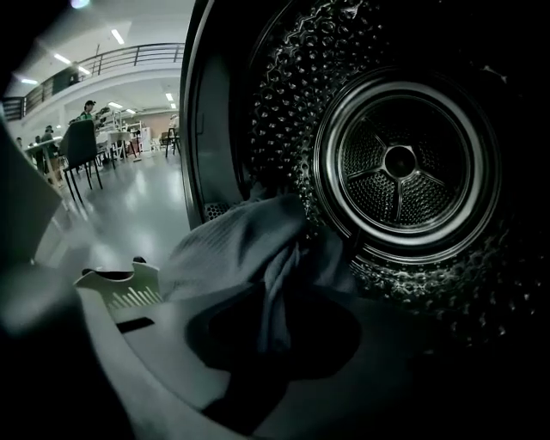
Input: Camera distance of pixel (314, 210)? Give it in millimeters. Roughly is fine.
Output: 504 mm
Input: what depth is pixel (204, 150) at
Give it in millimeters. Roughly is fine.
Output: 180 mm
Input: Any idea how far pixel (258, 125) is from pixel (337, 226)? Give it in millimeters. Roughly is fine.
Output: 434 mm
Input: Depth of pixel (337, 226) minus depth of pixel (222, 166)? Give it in millimeters. Roughly is fine.
Output: 261 mm
Input: Depth reading at pixel (289, 176)? Give it in millimeters. Roughly is fine.
Output: 420 mm
Input: What depth does the camera see pixel (341, 161) at? Give it in millimeters. Roughly is fine.
Output: 426 mm
Input: How far does the camera sit from pixel (258, 125)? Give it in millimeters. Roughly is fine.
Output: 299 mm
